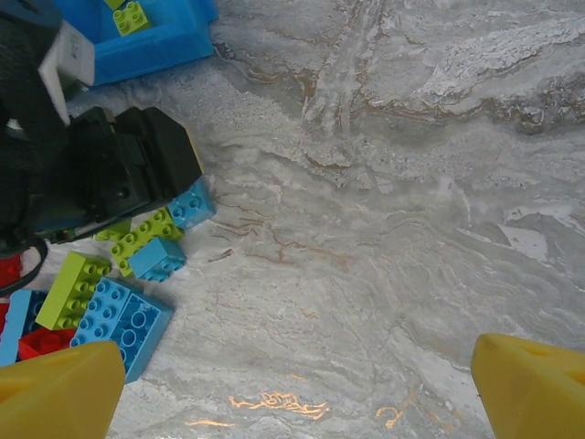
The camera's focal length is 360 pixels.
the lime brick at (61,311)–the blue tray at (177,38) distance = 25 cm
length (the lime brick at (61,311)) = 6 cm
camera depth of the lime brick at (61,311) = 29 cm
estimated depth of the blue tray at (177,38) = 31 cm
